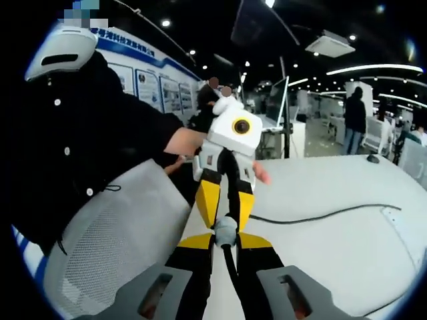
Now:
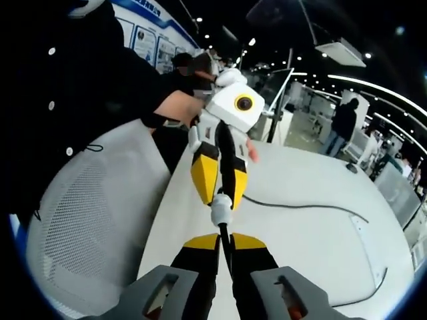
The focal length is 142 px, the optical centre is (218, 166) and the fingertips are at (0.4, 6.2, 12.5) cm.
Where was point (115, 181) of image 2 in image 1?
[135, 216]
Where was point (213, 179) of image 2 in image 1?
[215, 203]
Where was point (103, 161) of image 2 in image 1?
[121, 199]
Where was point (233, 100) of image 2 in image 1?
[231, 125]
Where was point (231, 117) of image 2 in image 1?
[233, 143]
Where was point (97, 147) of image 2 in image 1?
[115, 186]
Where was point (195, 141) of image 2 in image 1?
[197, 168]
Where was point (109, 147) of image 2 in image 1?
[126, 187]
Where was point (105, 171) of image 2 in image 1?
[124, 208]
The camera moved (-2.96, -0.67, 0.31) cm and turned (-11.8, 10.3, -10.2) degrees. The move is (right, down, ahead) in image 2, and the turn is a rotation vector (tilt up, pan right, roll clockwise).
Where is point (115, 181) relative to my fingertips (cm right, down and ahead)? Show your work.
In image 1: (135, 216)
Lens distortion: too large to triangulate
Depth ≈ 22.2 cm
Right of the camera ≈ -20.2 cm
Down from the camera ≈ 2.9 cm
Offset = (right, down, depth) - fingertips = (-20.2, 2.9, 22.2) - (0.4, 6.2, 12.5) = (-20.6, -3.3, 9.7) cm
Would the fingertips close on that exact spot? no
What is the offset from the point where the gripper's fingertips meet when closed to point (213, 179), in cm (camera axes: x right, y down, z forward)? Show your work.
In image 1: (215, 203)
Lens distortion: small
With the camera's turn undone = (215, 203) rotated by (11.8, -10.3, 10.2) degrees = (186, 170)
Shift in x = 186 - 213 = -27 px
Pixels from centre = 186 - 218 = -32 px
Depth = (focal length · move right - pixels from centre · move ahead) / shift = (142 · (-2.96) - (-32) · 0.31) / (-27) = (-420.32 - (-9.92)) / (-27) = -410.4 / (-27) = 15.2 cm
Right of the camera = (x - centre x) · depth / focal length = (213 - 218) · 15.2 / 142 = -0.5 cm
Down from the camera = (y - centre y) · depth / focal length = (179 - 166) · 15.2 / 142 = 1.4 cm
Offset = (right, down, depth) - fingertips = (-0.5, 1.4, 15.2) - (0.4, 6.2, 12.5) = (-0.9, -4.8, 2.7) cm
Would the fingertips close on that exact spot? no
